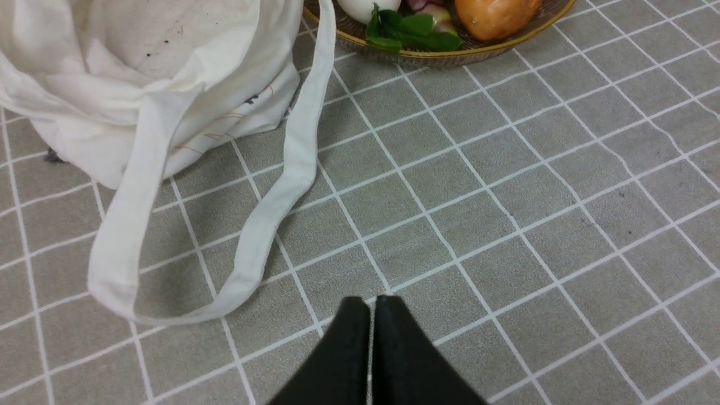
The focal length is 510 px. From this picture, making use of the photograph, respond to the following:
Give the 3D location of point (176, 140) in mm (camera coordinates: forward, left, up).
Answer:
(329, 120, 44)

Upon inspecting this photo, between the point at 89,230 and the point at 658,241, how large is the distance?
1.200ft

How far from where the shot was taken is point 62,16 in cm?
32.5

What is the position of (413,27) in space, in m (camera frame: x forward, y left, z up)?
(0.375, -0.037, 0.133)

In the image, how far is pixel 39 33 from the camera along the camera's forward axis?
12.45 inches

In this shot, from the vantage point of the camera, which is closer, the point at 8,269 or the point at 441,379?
the point at 441,379

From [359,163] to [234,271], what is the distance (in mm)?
114

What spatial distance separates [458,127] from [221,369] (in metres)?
0.231

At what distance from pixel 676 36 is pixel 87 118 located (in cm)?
46.6

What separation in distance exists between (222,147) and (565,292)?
0.247 metres

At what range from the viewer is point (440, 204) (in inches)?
13.41

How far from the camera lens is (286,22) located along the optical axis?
35.0 cm

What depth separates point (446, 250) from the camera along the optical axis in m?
0.323

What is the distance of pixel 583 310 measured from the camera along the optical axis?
1.001 feet

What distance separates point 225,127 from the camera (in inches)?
13.61

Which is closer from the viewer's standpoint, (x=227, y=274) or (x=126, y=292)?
(x=126, y=292)

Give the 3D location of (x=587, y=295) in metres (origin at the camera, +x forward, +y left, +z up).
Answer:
(0.310, -0.137, -0.052)

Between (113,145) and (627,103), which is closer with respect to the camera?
(113,145)

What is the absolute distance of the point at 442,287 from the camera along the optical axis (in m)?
0.310

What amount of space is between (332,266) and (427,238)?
0.064m

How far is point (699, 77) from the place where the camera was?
16.17 inches

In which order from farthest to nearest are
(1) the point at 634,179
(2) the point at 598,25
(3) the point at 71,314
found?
(2) the point at 598,25
(1) the point at 634,179
(3) the point at 71,314

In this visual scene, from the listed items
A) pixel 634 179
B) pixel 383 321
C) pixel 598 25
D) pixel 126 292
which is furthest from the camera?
pixel 598 25
